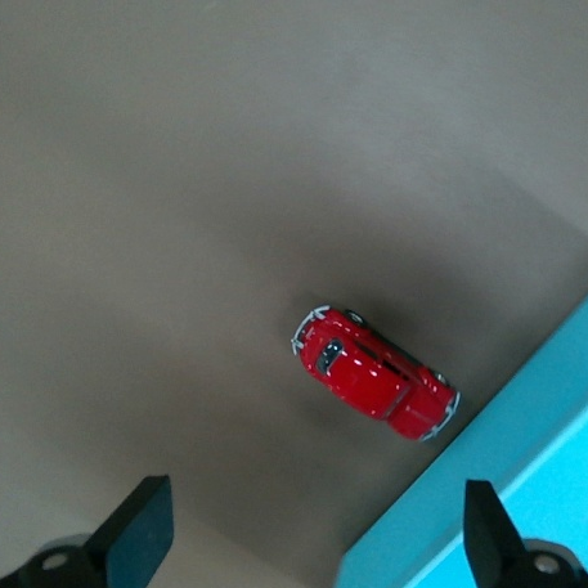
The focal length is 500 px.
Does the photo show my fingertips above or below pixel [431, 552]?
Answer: above
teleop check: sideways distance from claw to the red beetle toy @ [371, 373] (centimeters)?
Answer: 2.1cm right
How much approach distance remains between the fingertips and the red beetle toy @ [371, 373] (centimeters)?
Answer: roughly 13.3cm
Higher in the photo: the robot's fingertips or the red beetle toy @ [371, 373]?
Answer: the red beetle toy @ [371, 373]
